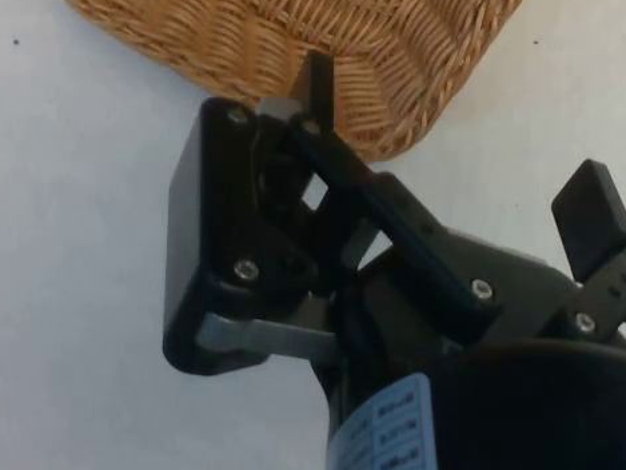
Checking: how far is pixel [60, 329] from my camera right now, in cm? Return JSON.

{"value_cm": 55.0}

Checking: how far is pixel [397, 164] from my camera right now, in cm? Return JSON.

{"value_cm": 47.2}

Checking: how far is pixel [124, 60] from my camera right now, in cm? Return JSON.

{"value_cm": 45.2}

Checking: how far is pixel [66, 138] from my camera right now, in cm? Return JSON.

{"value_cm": 47.9}

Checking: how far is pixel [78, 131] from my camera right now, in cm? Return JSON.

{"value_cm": 47.6}

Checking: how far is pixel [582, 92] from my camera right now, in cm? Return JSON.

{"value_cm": 44.3}

